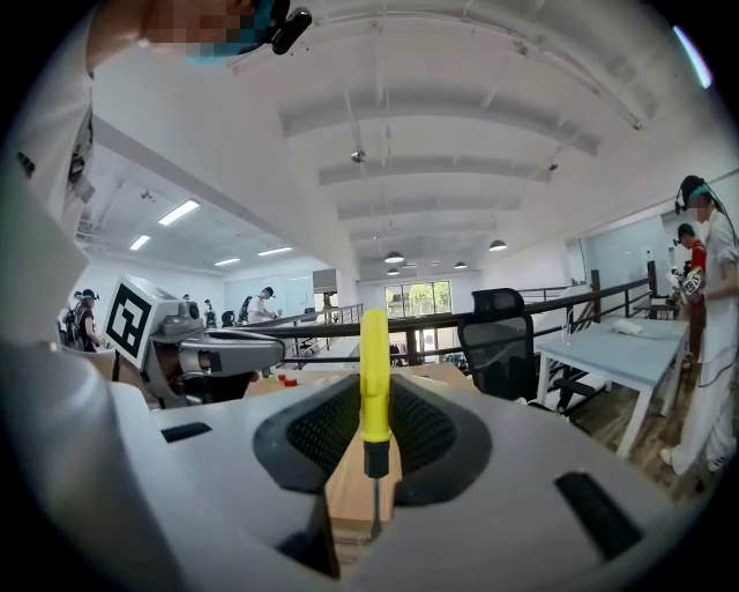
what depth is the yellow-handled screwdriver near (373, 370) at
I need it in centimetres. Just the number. 11
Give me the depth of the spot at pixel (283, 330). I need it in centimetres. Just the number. 112
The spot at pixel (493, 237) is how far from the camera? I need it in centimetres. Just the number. 542
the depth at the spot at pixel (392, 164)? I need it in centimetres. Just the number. 308
